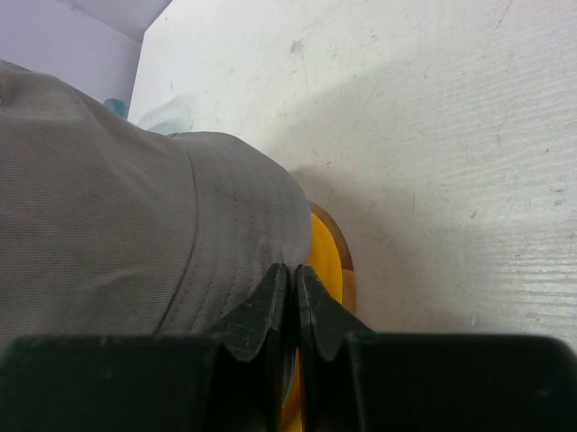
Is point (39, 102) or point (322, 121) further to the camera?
point (322, 121)

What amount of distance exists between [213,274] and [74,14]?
2.605 feet

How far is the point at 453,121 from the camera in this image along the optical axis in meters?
0.211

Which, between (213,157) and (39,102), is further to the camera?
(213,157)

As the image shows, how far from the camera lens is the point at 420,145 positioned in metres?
0.224

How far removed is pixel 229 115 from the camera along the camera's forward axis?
0.414 metres

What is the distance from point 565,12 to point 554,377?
216 millimetres

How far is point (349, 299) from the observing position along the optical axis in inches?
9.16

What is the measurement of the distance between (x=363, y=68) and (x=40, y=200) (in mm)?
230

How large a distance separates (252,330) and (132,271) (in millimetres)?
60

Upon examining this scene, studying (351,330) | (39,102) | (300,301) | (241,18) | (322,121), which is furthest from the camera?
(241,18)

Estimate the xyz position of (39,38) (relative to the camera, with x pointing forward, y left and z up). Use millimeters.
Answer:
(675, 439, 313)

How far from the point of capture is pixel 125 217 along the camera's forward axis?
12.6 cm

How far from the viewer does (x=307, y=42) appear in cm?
33.5

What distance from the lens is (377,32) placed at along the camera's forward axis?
0.895 feet

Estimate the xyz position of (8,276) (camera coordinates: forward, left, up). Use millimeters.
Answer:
(106, 78, -17)

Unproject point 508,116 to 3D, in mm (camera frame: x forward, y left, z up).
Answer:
(189, -110, 50)

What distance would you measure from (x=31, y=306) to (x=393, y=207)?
0.603 feet

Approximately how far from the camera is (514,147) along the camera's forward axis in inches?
7.21

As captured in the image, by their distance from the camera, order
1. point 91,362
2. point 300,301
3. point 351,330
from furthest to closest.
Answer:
point 300,301, point 351,330, point 91,362

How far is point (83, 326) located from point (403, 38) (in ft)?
0.811

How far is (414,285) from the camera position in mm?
206

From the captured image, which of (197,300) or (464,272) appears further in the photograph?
(464,272)
